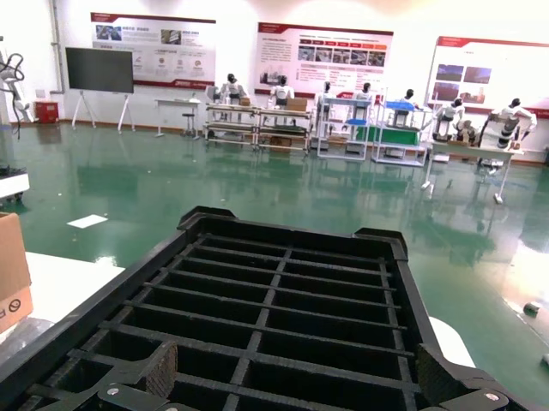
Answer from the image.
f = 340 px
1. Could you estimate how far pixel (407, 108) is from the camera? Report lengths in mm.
5957 mm
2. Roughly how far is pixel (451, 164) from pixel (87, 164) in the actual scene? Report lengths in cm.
632.7 cm
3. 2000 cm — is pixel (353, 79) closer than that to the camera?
Yes
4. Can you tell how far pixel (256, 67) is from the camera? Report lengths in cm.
662.8 cm
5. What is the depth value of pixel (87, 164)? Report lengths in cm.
445.8 cm
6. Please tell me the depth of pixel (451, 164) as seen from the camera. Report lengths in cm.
655.1 cm
